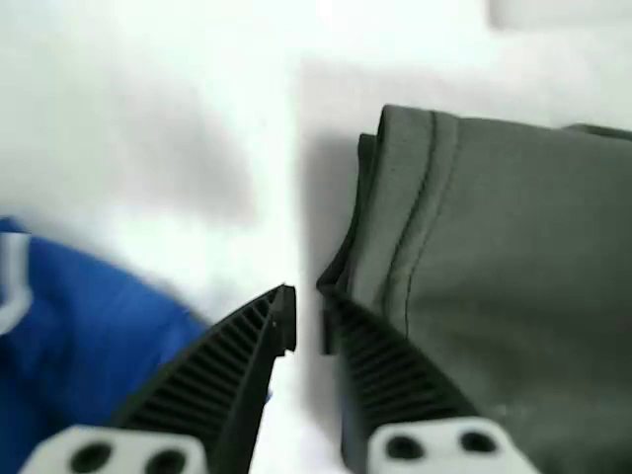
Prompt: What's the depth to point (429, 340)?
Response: approx. 16.5 cm

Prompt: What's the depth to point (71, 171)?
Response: approx. 14.8 cm

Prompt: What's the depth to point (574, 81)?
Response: approx. 13.5 cm

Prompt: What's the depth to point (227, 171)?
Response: approx. 14.7 cm

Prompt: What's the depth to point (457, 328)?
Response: approx. 16.6 cm

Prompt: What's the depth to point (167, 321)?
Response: approx. 15.1 cm

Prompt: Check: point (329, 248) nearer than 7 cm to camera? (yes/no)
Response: no

